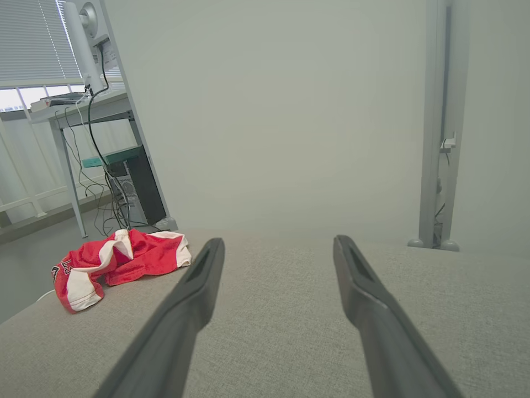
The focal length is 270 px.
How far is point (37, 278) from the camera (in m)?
1.603
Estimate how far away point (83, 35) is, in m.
1.094
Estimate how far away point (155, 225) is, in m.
1.739
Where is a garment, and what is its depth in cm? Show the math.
Pixel: (132, 255)
Opposite edges: (109, 237), (127, 281)
Size in pixels = √((127 - 109)² + (281 - 237)²) = 48 px
Actual size ≈ 8.4 cm
Depth = focal length × actual size / size in pixels = 270 × 8.4 / 48 = 47.2 cm
